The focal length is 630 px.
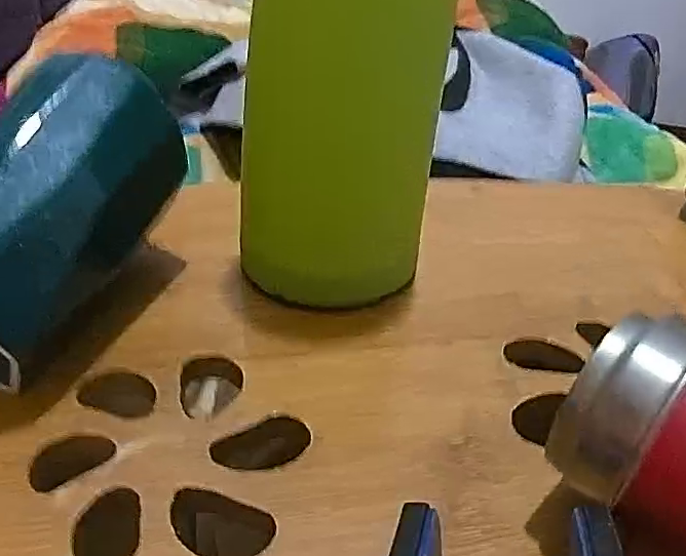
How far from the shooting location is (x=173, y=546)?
13.4 cm

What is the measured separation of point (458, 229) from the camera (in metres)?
0.263

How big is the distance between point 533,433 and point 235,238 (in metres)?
0.137

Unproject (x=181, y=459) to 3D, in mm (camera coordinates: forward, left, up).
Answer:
(156, 44, -45)

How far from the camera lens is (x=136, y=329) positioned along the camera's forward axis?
0.198 meters

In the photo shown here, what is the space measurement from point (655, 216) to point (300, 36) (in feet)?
0.716

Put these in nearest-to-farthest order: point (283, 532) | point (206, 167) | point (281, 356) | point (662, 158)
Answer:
point (283, 532) < point (281, 356) < point (206, 167) < point (662, 158)

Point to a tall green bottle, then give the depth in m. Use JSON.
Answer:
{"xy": [357, 39], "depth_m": 0.166}

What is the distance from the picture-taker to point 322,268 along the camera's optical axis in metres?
0.202

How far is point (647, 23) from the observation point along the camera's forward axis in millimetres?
1763

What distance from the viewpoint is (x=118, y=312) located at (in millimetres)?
205

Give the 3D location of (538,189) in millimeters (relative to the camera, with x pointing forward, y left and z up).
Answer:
(307, -97, 46)

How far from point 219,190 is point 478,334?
0.139 m

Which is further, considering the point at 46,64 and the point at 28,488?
the point at 46,64

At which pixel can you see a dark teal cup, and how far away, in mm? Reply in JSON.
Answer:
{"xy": [40, 233], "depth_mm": 159}

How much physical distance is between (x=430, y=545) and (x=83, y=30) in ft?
2.410

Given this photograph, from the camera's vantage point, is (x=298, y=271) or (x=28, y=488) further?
(x=298, y=271)

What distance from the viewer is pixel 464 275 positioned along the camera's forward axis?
0.233m

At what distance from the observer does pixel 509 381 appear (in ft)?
0.607
